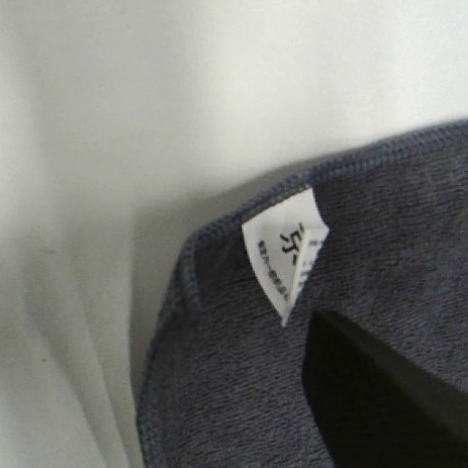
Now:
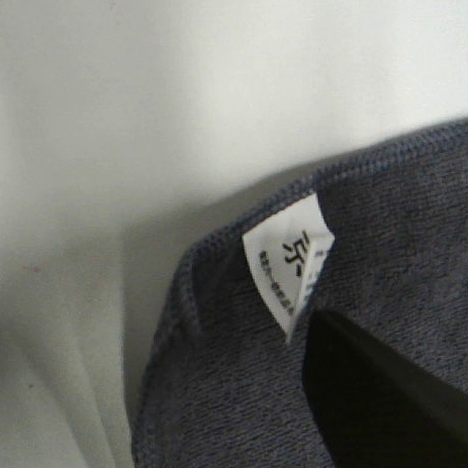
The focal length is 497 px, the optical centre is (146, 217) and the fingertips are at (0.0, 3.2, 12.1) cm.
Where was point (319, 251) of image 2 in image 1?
[313, 240]
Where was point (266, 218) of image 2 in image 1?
[264, 210]
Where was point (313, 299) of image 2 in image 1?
[309, 288]
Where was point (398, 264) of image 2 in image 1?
[389, 257]
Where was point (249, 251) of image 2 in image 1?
[248, 240]
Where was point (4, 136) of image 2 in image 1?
[24, 128]
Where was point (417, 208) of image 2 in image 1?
[408, 205]
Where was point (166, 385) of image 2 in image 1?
[169, 362]
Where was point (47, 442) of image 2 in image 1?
[57, 414]
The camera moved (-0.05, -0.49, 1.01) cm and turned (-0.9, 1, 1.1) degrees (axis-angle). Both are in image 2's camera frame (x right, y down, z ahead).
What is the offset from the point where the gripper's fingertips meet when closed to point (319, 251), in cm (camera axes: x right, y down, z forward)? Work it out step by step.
Same point in image 1: (313, 240)
Lens distortion: small
Without the rotation = (313, 240) rotated by (0.9, -1, -1.1) degrees = (304, 229)
Disparity in y = 229 - 251 = -22 px
Pixels from centre = 229 - 217 = 12 px
Depth = (focal length * move down - pixels from centre * move ahead) / disparity = (497 * (-0.49) - 12 * 1.01) / (-22) = (-243.53 - 12.12) / (-22) = -255.65 / (-22) = 11.6 cm
Right of the camera = (x - centre x) * depth / focal length = (319 - 146) * 11.6 / 497 = 4.0 cm
Down from the camera = (y - centre y) * depth / focal length = (251 - 217) * 11.6 / 497 = 0.8 cm
Offset = (right, down, depth) - fingertips = (4.0, 0.8, 11.6) - (0.0, 3.2, 12.1) = (4.0, -2.4, -0.5) cm
Between the fingers? no
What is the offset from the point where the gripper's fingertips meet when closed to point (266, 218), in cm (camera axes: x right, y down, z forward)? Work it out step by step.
Same point in image 1: (264, 210)
Lens distortion: small
Without the rotation = (264, 210) rotated by (0.9, -1, -1.1) degrees = (255, 200)
Disparity in y = 200 - 218 = -18 px
Pixels from centre = 200 - 217 = -17 px
Depth = (focal length * move down - pixels from centre * move ahead) / disparity = (497 * (-0.49) - (-17) * 1.01) / (-18) = (-243.53 - (-17.17)) / (-18) = -226.36 / (-18) = 12.6 cm
Right of the camera = (x - centre x) * depth / focal length = (266 - 146) * 12.6 / 497 = 3.0 cm
Down from the camera = (y - centre y) * depth / focal length = (218 - 217) * 12.6 / 497 = 0.0 cm
Offset = (right, down, depth) - fingertips = (3.0, 0.0, 12.6) - (0.0, 3.2, 12.1) = (3.0, -3.2, 0.5) cm
Between the fingers? no
